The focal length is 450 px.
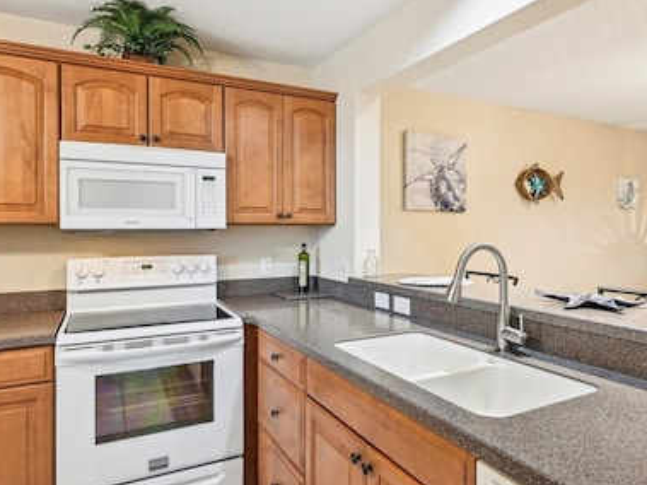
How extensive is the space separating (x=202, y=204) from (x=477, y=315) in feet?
4.67

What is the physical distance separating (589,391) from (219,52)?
2.50 meters

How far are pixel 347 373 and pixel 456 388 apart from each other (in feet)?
1.33

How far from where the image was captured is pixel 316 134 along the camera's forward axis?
8.78 ft

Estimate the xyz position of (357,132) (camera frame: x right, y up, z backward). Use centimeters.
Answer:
(20, 62, -256)

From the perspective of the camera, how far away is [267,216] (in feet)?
8.40

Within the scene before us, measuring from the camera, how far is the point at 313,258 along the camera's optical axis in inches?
118

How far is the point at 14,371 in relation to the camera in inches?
69.7

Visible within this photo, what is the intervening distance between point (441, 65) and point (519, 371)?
4.44ft

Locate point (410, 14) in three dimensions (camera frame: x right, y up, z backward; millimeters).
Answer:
(399, 1038, -2047)

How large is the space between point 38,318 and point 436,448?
195 centimetres

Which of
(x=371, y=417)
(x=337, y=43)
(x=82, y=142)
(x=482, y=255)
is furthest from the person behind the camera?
(x=482, y=255)

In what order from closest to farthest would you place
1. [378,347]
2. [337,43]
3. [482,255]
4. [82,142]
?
1. [378,347]
2. [82,142]
3. [337,43]
4. [482,255]

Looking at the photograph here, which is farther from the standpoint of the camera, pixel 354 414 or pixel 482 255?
pixel 482 255

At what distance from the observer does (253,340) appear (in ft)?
7.06

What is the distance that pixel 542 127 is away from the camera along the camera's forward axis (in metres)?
3.85

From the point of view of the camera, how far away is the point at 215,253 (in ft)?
9.05

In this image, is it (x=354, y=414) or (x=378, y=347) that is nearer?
(x=354, y=414)

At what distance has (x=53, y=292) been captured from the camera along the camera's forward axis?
2.37 m

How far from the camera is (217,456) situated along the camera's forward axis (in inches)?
80.7

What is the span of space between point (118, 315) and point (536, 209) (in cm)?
330

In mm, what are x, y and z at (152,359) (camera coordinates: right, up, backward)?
(-704, -483, -1909)
